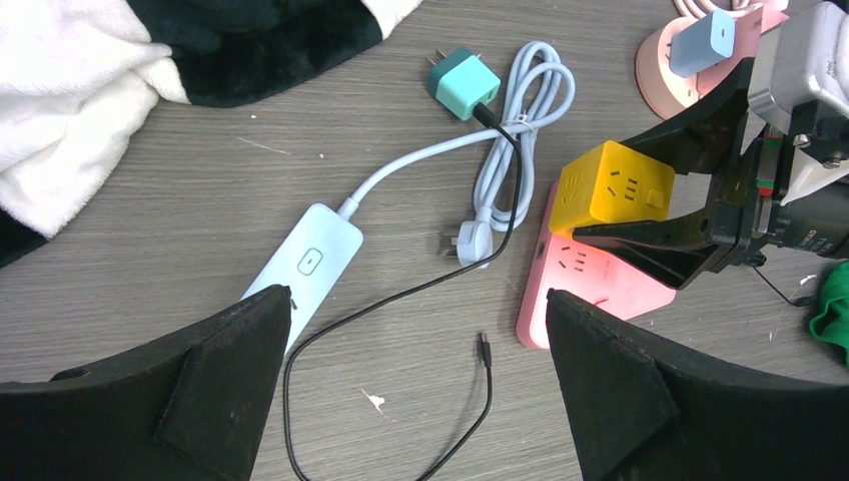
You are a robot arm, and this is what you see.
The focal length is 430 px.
If the robot clears objects from right to left in the image, which does it pick first, the teal adapter seen at column 464, row 84 or the yellow cube socket adapter seen at column 614, row 187?
Answer: the yellow cube socket adapter
Someone named the side of the teal adapter seen at column 464, row 84 that the yellow cube socket adapter seen at column 614, row 187 is on and got it right. Which side did they name, left or right?
Answer: right
